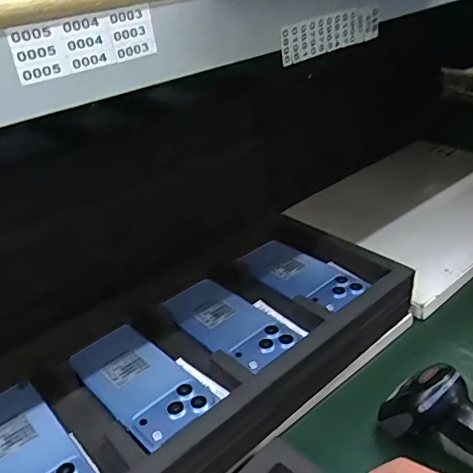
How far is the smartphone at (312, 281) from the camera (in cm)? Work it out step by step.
Edges: (245, 255), (355, 298)
Real span parallel to the image plane: about 13.6 cm
Span in pixels = sqrt((355 - 245)^2 + (298 - 255)^2) = 118 px
Focal length: about 500 px
Distance = focal length * real span / span in pixels = 500 * 13.6 / 118 = 57.6 cm
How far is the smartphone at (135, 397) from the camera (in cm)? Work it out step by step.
Edges: (100, 338), (185, 426)
Real span parallel to the image plane: about 11.3 cm
Span in pixels = sqrt((185 - 100)^2 + (426 - 338)^2) = 122 px
Distance = focal length * real span / span in pixels = 500 * 11.3 / 122 = 46.3 cm
